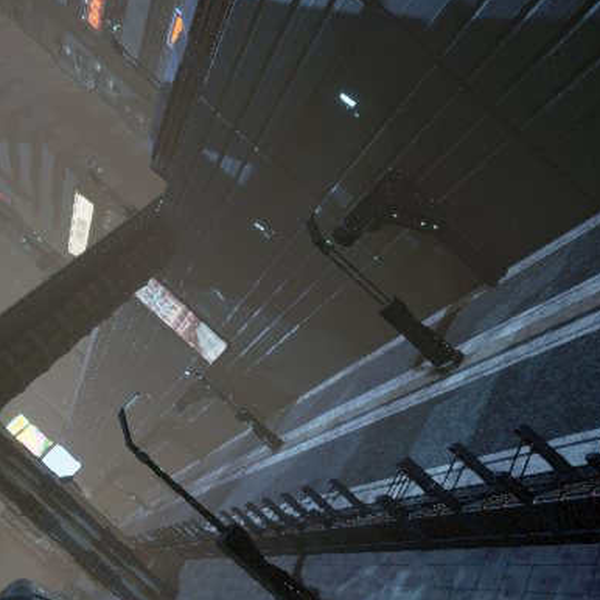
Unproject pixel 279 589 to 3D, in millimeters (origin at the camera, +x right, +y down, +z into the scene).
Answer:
(-407, 5488, 8918)

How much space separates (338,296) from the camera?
21.5 meters

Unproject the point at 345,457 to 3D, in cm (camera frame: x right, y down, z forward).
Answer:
(131, 482, 1504)

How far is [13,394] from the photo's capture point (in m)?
18.8

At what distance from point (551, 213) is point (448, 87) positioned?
4.59 m

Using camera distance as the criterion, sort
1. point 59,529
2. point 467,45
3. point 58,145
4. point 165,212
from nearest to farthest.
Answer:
point 467,45, point 59,529, point 165,212, point 58,145

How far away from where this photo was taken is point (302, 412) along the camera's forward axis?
24.3 meters

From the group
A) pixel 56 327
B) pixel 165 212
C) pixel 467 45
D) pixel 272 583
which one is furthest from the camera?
pixel 165 212

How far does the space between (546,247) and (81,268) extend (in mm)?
17125

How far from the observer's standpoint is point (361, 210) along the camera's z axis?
1523 cm

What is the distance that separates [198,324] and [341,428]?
13737 millimetres

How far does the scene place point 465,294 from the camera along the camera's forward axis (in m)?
18.6

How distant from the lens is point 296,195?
19.7 m

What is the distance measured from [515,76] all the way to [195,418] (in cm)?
3005

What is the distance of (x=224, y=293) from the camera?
2564cm

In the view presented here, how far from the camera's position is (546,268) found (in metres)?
14.8

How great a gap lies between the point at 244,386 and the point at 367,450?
54.3 ft

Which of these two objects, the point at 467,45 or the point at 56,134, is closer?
the point at 467,45

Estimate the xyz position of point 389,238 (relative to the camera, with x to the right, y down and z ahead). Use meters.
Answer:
(2.97, -2.06, 18.57)

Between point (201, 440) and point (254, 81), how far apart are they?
2950 centimetres

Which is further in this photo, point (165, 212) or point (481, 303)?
point (165, 212)

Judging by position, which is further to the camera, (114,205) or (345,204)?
(114,205)

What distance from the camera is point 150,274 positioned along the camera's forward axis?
23807mm
